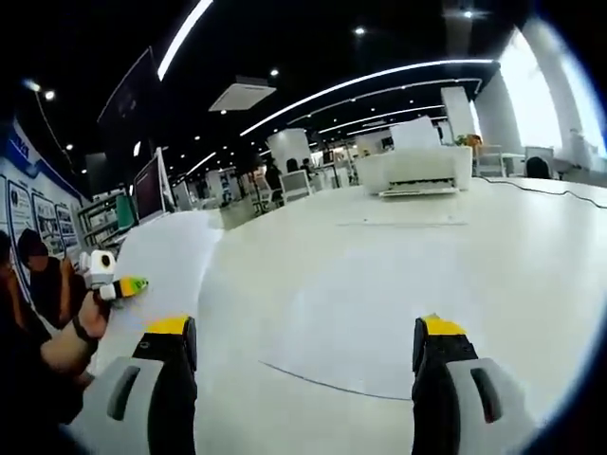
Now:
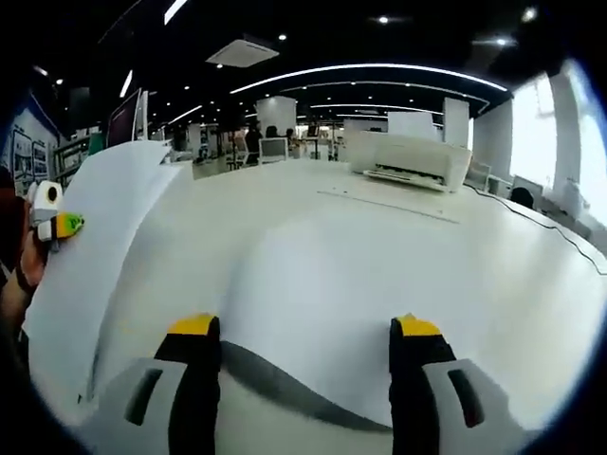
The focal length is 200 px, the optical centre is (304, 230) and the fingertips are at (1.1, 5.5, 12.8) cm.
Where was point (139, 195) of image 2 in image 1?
[195, 258]
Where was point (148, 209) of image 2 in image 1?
[204, 267]
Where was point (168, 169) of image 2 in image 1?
[212, 232]
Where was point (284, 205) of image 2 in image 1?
[313, 244]
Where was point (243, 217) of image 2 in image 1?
[281, 262]
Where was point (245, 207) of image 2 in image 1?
[281, 252]
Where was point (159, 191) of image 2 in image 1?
[210, 252]
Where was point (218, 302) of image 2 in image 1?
[275, 345]
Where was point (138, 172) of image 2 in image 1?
[188, 240]
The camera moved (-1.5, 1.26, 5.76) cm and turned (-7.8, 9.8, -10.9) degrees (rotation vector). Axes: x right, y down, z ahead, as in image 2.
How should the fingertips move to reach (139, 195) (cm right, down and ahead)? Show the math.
Match in image 1: (195, 258)
Lens distortion: too large to triangulate
Depth ~ 15.6 cm
Right of the camera ~ -17.3 cm
Down from the camera ~ -3.6 cm
Offset = (right, down, depth) - fingertips = (-17.3, -3.6, 15.6) - (1.1, 5.5, 12.8) = (-18.4, -9.1, 2.8) cm
Would closing now pinch that exact spot? no
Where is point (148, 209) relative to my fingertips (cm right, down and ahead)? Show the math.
Match in image 1: (204, 267)
Lens distortion: too large to triangulate
Depth ~ 16.0 cm
Right of the camera ~ -16.1 cm
Down from the camera ~ -2.2 cm
Offset = (right, down, depth) - fingertips = (-16.1, -2.2, 16.0) - (1.1, 5.5, 12.8) = (-17.2, -7.7, 3.2) cm
Would closing now pinch that exact spot? no
